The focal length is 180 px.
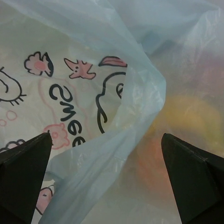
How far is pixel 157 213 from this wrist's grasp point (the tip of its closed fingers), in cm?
17.4

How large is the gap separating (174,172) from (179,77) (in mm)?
179

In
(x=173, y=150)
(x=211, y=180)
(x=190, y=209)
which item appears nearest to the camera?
(x=211, y=180)

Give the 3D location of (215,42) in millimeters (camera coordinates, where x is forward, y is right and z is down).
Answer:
(256, 143, -96)

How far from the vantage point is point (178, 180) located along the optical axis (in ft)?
0.375

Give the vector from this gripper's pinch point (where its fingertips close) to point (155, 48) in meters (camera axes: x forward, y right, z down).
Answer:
(0.133, 0.071, -0.117)

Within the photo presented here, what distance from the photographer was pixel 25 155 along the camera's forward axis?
0.332ft

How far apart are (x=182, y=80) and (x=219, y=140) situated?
9.2 cm

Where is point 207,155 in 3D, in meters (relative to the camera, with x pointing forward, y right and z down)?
(0.096, 0.049, 0.022)

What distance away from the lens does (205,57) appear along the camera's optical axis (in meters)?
0.259

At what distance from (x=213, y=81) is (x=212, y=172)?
212mm

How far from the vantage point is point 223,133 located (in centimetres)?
23.9

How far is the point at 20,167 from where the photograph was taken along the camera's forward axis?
3.74 inches

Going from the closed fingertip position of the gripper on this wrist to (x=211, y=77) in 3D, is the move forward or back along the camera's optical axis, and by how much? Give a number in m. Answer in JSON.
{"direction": "forward", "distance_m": 0.106}

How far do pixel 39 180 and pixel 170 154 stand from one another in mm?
91

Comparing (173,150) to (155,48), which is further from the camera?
(155,48)

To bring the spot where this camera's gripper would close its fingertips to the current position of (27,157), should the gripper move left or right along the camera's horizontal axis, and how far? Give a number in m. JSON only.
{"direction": "left", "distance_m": 0.043}

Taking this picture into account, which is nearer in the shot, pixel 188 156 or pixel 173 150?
pixel 188 156

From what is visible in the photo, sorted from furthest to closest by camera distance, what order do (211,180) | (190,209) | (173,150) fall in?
(173,150) → (190,209) → (211,180)

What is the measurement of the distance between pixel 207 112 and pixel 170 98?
0.166ft

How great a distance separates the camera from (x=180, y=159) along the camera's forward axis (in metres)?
0.112

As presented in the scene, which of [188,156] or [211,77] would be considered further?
[211,77]

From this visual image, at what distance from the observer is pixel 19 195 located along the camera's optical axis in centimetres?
9.4

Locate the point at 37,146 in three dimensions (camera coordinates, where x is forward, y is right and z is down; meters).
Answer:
(0.117, -0.049, 0.023)

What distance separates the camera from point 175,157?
4.71 inches

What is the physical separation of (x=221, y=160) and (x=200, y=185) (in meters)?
0.016

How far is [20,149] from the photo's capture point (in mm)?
104
